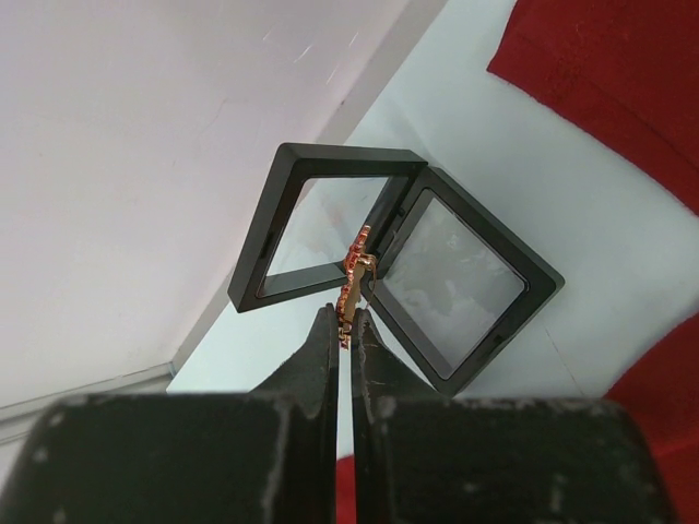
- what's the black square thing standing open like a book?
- it's a hinged display case with clear windows in both halves.
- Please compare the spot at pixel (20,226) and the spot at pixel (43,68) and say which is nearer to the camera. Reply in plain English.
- The nearer one is the spot at pixel (43,68).
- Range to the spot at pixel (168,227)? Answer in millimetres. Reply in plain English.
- I'd estimate 258 mm.
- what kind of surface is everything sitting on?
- it's a smooth, pale white surface next to a wall.
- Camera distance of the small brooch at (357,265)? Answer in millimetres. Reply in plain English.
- Looks like 157 mm.
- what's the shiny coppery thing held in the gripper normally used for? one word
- decoration
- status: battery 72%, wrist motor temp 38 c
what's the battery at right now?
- it's at 72%
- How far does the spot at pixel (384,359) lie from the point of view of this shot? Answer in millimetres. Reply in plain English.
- The camera is 95 mm from the spot at pixel (384,359).
